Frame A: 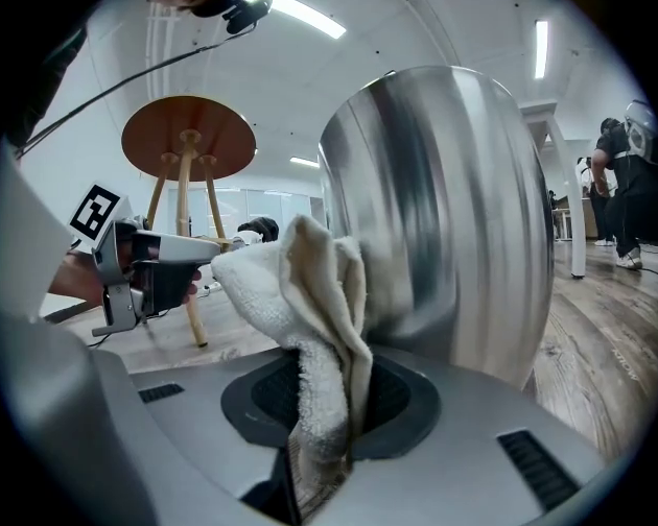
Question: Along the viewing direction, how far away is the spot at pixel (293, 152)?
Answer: 4.23m.

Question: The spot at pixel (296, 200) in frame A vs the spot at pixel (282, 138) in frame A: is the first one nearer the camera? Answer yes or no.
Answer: No.

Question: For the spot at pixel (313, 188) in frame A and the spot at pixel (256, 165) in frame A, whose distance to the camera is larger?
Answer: The spot at pixel (313, 188) in frame A.

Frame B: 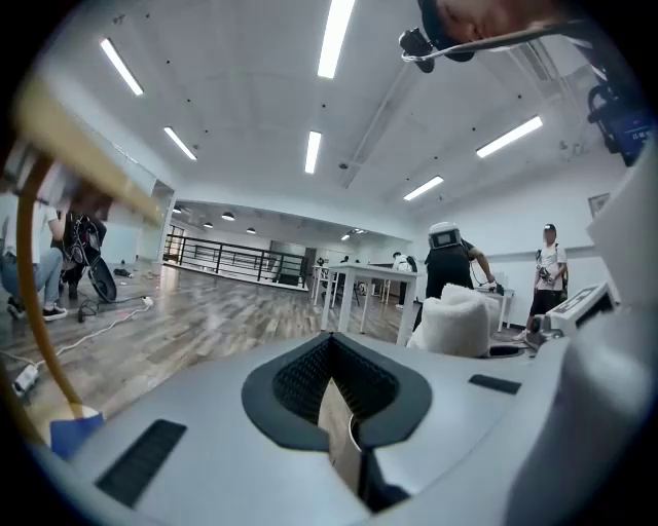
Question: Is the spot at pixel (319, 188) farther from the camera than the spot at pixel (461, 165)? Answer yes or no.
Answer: Yes.

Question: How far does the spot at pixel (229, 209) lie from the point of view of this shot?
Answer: 4.81m.

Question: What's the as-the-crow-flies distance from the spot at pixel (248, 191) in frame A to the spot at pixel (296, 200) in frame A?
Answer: 1.60m.

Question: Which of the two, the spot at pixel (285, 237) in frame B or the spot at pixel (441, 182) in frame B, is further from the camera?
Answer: The spot at pixel (285, 237) in frame B.

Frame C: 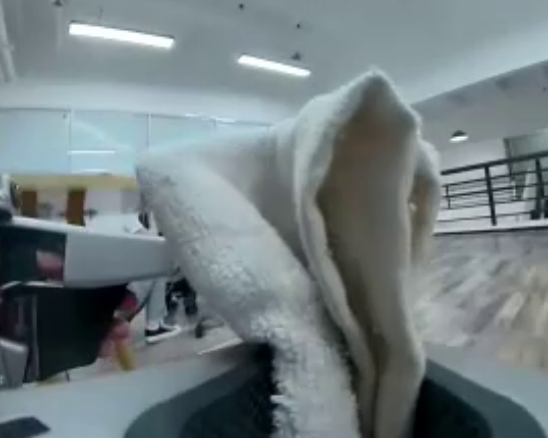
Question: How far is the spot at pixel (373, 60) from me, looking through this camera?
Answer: 4.64m.

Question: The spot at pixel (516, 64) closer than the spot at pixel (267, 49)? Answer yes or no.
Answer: Yes.

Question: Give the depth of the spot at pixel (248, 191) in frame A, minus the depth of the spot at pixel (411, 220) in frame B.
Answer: -1.08m.

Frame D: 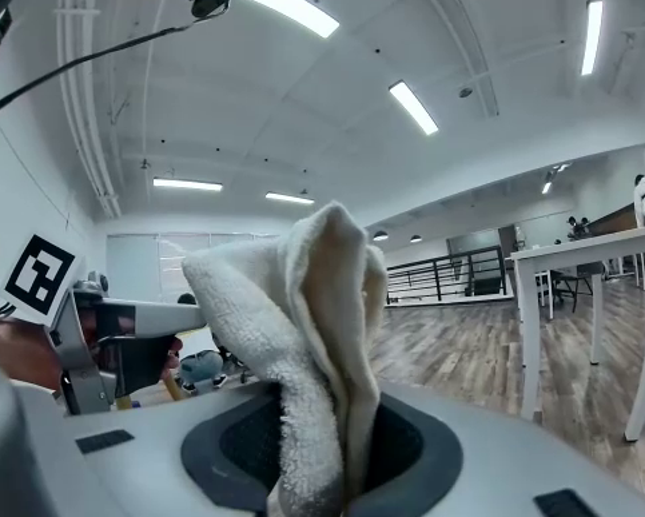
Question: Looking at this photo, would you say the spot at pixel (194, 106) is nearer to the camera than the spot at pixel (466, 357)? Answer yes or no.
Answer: No.

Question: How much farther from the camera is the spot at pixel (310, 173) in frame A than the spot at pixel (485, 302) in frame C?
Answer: 3.71m.

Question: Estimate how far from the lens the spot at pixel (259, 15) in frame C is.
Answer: 4.01m.

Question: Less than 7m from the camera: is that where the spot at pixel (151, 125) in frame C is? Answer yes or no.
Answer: Yes.

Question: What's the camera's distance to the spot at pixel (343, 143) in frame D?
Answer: 3.96m.

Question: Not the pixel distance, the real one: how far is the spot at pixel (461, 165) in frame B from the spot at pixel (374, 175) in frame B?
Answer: 2.25m.

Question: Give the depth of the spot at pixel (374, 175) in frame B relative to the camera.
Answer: 3.94m.

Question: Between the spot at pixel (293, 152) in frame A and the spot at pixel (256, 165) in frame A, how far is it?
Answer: 1.17m.

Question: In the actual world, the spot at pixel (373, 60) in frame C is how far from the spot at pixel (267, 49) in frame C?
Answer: 1.82m.

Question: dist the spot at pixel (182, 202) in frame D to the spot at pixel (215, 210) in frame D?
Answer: 0.75m.

